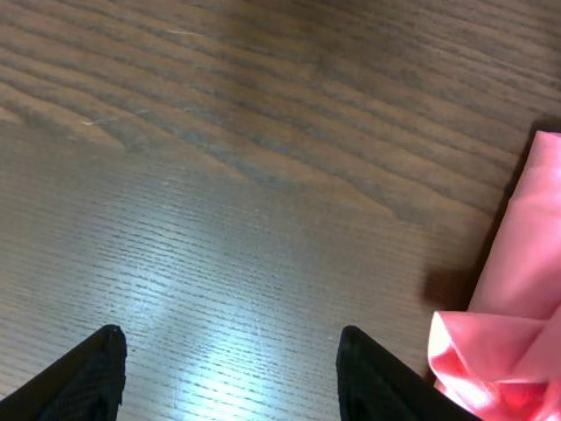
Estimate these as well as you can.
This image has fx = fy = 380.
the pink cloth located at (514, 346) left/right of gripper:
Right.
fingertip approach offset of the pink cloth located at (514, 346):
68mm.
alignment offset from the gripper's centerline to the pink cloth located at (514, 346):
Right: 145mm; down: 70mm.
